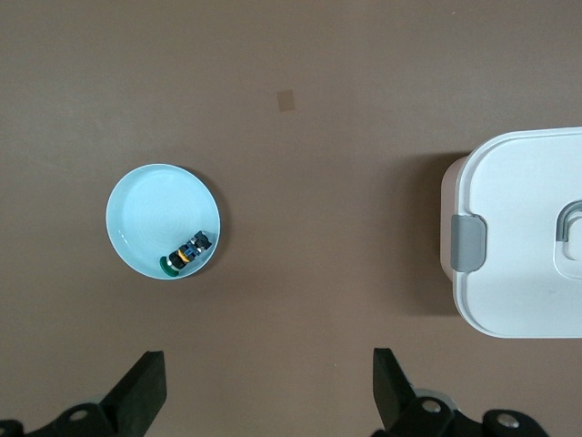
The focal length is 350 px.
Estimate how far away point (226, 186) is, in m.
0.55
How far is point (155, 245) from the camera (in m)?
0.57
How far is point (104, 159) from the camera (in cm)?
55.6
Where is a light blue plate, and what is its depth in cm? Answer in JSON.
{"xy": [158, 205], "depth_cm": 55.9}
